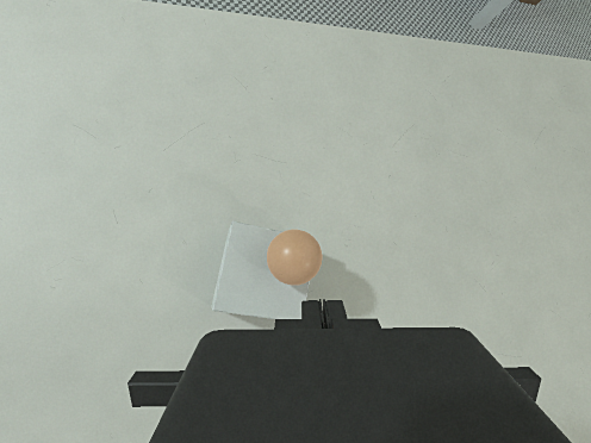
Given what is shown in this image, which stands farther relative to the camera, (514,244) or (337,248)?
(514,244)

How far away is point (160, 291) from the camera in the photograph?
233 mm

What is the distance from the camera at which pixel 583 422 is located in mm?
332

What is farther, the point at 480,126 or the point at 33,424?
the point at 480,126

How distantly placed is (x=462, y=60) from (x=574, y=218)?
0.896ft

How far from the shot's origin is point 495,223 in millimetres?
354

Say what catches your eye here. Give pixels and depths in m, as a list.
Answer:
- ball (294, 257): 0.187 m
- box (254, 278): 0.216 m

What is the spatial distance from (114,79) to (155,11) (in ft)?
0.279

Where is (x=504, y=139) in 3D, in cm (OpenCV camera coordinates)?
(28.7, -11.2, 39.0)

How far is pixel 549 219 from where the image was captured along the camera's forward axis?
15.12 inches

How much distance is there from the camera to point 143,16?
0.275 metres

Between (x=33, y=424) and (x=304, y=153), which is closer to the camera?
(x=33, y=424)

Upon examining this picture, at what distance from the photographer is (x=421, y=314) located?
0.298 m

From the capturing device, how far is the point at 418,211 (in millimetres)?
323

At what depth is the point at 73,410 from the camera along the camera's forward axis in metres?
0.203

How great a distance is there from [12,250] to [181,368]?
150 mm

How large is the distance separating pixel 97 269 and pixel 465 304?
14.06 inches

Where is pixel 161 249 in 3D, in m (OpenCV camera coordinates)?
(-0.110, 0.023, 0.239)
